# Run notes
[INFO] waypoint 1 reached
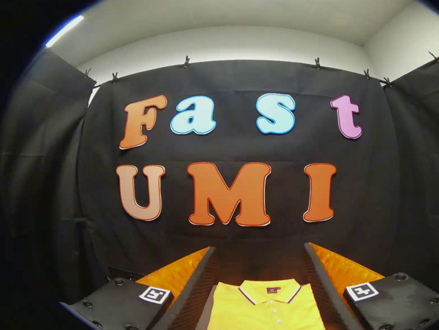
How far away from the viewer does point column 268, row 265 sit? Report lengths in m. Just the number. 0.742
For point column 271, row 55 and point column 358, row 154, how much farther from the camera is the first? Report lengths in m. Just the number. 0.306
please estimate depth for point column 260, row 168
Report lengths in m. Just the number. 0.808
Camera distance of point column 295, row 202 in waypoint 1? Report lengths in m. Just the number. 0.761
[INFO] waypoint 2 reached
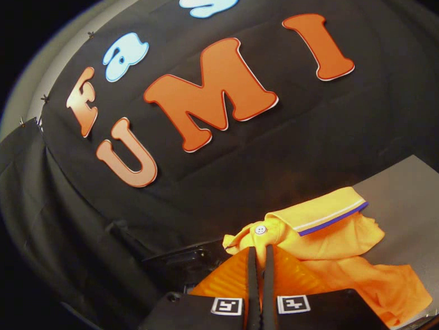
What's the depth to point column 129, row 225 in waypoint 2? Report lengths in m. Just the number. 0.939
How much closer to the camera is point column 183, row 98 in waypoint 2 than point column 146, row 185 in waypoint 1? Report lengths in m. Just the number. 0.312
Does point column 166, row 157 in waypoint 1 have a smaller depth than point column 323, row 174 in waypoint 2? No
